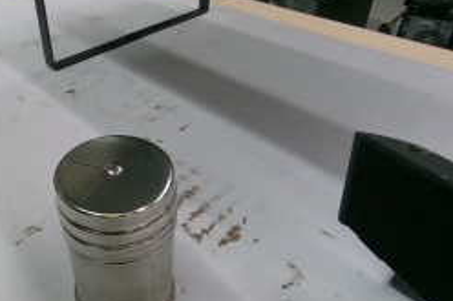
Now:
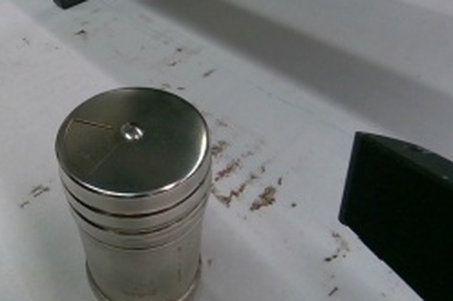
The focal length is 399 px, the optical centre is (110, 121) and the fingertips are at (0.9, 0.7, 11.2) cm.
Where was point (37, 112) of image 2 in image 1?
[31, 161]
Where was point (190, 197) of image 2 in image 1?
[159, 219]
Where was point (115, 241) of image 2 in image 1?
[100, 257]
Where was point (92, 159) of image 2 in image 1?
[82, 189]
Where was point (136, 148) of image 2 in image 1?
[117, 181]
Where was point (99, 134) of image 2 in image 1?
[88, 170]
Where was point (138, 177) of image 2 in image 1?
[118, 202]
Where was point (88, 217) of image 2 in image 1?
[78, 237]
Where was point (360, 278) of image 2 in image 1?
out of view
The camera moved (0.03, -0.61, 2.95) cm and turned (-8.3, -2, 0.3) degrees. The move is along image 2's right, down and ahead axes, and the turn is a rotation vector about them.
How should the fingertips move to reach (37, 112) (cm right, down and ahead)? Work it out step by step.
Match in image 1: (31, 161)
Lens distortion: small
With the camera's turn undone = (31, 161) rotated by (8.3, 2, -0.3) degrees = (46, 103)
Parallax in x = 46 - 37 = 9 px, too small to triangulate
Estimated depth ≈ 23.7 cm
Right of the camera = (x - centre x) · depth / focal length = (37 - 110) · 23.7 / 399 = -4.3 cm
Down from the camera = (y - centre y) · depth / focal length = (112 - 121) · 23.7 / 399 = -0.5 cm
From the fingertips = (right, down, depth) - fingertips = (-4.3, -0.5, 23.7) - (0.9, 0.7, 11.2) = (-5.2, -1.2, 12.5) cm
Would the fingertips close on that exact spot? no
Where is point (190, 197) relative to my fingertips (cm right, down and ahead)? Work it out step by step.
Match in image 1: (159, 219)
Lens distortion: small
With the camera's turn undone = (159, 219) rotated by (8.3, 2, -0.3) degrees = (172, 159)
Parallax in y = 159 - 197 = -38 px
Pixels from centre = 159 - 121 = 38 px
Depth = (focal length · move down - pixels from centre · move ahead) / parallax = (399 · (-0.61) - 38 · 2.95) / (-38) = (-243.39 - 112.1) / (-38) = -355.49 / (-38) = 9.4 cm
Right of the camera = (x - centre x) · depth / focal length = (190 - 110) · 9.4 / 399 = 1.9 cm
Down from the camera = (y - centre y) · depth / focal length = (197 - 121) · 9.4 / 399 = 1.8 cm
From the fingertips = (right, down, depth) - fingertips = (1.9, 1.8, 9.4) - (0.9, 0.7, 11.2) = (1.0, 1.1, -1.8) cm
Would the fingertips close on that exact spot? yes
